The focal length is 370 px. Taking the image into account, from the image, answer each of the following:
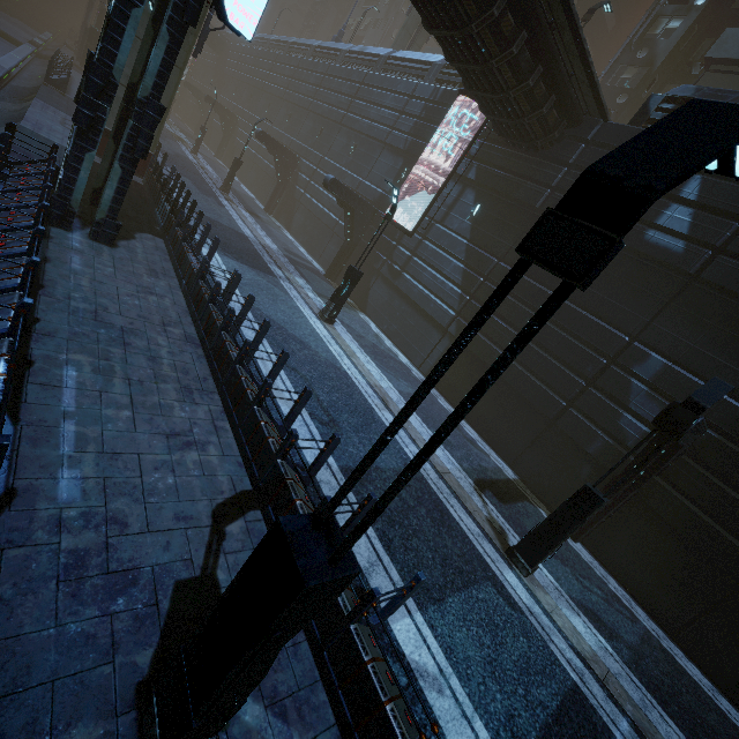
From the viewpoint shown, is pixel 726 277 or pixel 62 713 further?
pixel 726 277

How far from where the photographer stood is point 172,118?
50094mm

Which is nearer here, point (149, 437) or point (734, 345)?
point (149, 437)

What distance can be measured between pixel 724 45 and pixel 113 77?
29.2 metres

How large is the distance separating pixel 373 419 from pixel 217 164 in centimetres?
3819

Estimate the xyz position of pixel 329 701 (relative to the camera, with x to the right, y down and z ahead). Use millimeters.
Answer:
(-435, 3622, 4031)

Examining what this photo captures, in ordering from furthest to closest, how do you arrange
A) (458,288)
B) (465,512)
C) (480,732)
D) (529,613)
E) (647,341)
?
(458,288) → (647,341) → (465,512) → (529,613) → (480,732)

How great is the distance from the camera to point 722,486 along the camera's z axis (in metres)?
9.78

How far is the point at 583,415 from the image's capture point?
12.5m

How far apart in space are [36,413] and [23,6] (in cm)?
11836

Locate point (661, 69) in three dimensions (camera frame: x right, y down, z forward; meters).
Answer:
(18.41, -18.92, 23.33)

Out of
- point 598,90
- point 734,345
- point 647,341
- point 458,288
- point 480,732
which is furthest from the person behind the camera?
point 458,288

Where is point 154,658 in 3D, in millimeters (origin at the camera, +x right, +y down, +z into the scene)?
(-2030, 2726, 3482)

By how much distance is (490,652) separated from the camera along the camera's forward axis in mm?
5926

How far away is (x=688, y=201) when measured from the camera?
11.5 meters

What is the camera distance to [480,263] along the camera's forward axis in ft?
52.8

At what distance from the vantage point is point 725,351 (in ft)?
34.1

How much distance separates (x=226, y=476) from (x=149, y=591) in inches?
77.6

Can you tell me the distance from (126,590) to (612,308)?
1447 cm

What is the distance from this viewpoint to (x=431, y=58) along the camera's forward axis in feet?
71.9

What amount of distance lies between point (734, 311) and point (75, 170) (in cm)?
1735

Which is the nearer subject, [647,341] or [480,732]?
[480,732]

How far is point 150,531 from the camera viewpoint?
173 inches
